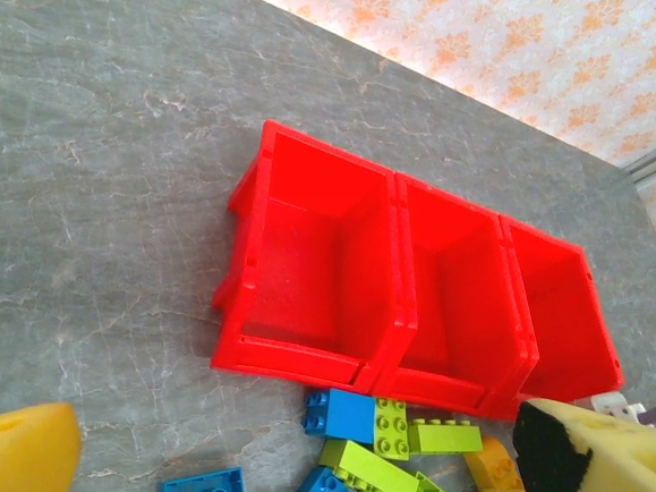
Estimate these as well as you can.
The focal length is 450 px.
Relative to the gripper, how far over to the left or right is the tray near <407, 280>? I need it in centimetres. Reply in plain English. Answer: With respect to the gripper tips, the lateral displacement of the tray near <407, 280> is 8.3 cm right.
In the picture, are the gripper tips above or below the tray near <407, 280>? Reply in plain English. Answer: The gripper tips appear below the tray near <407, 280> in the picture.
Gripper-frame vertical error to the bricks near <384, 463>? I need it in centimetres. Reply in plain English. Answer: On the wrist cam picture, the bricks near <384, 463> are away from where the fingers aim, vertically, by 19.0 cm down.
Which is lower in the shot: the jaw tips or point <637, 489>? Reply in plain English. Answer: Point <637, 489> is lower in the shot.
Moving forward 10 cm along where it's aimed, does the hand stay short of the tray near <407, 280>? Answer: yes
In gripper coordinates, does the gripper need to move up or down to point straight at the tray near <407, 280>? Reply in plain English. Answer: For pointing at the tray near <407, 280>, the required vertical shift in the gripper's frame is down.
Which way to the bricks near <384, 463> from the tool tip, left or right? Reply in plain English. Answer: Measured against the claw, the bricks near <384, 463> lie right.
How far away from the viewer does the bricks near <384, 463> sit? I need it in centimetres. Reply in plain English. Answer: The image puts the bricks near <384, 463> at a depth of 30.8 cm.
